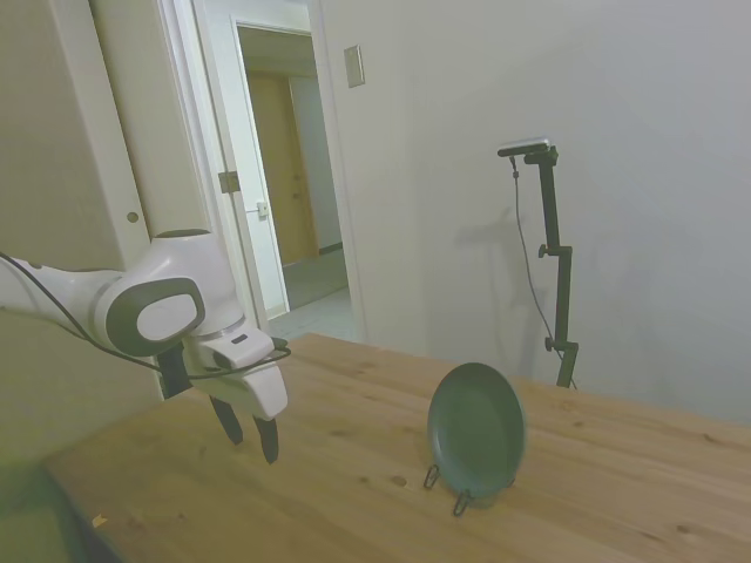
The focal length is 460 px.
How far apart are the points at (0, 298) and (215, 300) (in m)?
0.220
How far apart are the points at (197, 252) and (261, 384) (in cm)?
18.3
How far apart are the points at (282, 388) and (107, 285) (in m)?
0.245
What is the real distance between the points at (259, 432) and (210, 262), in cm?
24.9
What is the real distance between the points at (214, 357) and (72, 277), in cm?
19.6
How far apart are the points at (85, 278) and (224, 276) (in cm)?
16.7
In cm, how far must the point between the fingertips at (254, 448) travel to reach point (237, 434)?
4.1
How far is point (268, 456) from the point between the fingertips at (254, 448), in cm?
5.1
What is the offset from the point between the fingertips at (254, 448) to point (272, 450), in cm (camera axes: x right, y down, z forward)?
3.7, -0.9, -3.5
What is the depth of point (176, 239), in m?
0.559
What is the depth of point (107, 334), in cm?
50.7
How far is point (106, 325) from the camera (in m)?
0.503
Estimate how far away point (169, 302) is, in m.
0.525
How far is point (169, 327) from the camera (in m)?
0.528
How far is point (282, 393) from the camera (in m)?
0.612
